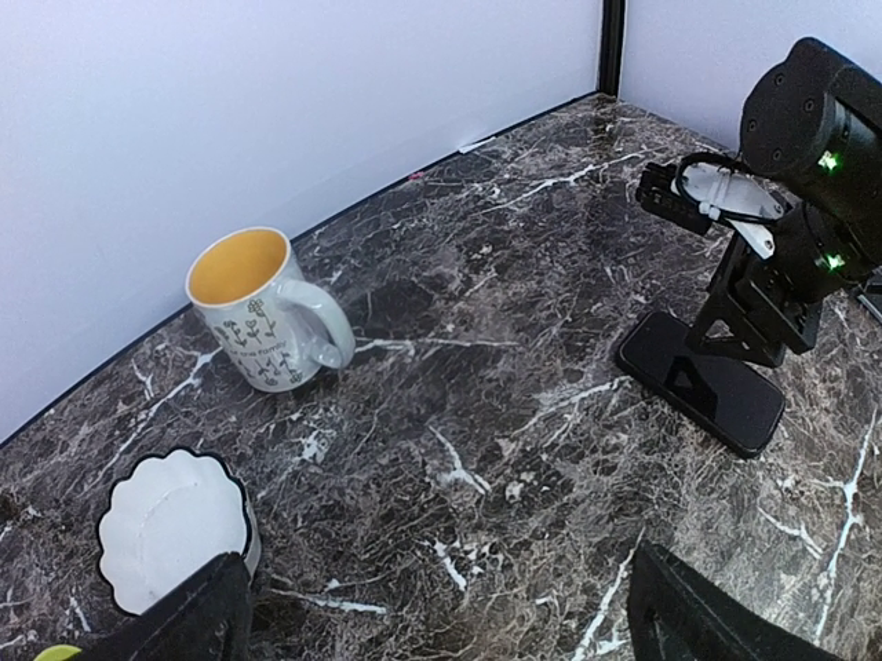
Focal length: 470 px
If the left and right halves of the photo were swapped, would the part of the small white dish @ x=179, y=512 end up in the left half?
No.
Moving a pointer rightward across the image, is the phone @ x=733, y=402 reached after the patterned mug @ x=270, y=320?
Yes.
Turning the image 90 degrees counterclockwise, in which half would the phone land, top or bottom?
Top.
